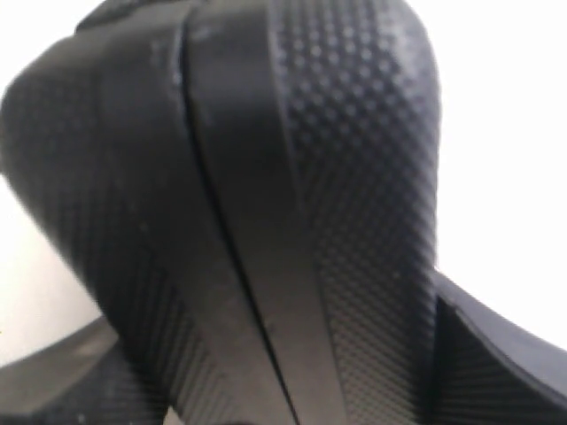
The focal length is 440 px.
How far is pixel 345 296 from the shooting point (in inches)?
2.75

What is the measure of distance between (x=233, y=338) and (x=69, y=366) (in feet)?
0.085

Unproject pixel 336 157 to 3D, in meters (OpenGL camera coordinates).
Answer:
(0.007, 0.005, -0.057)

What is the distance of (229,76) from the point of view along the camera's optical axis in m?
0.053

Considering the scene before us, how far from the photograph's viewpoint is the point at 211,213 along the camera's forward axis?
6.1cm

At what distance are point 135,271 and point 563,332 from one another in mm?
357

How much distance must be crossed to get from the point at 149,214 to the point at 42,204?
0.015m

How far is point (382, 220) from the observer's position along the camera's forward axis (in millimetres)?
63

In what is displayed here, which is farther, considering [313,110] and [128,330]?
[128,330]

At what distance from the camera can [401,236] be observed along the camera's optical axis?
0.215ft

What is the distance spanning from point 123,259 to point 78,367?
2.0 cm

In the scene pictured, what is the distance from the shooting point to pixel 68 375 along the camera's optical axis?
67mm

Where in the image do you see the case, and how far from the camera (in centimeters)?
(267, 196), 5.9 centimeters

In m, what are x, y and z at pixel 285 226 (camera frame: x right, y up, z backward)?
(0.000, -0.004, -0.062)

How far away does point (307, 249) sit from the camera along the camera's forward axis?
6.4 cm

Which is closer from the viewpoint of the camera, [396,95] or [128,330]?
[396,95]

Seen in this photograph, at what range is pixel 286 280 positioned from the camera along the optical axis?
68 mm
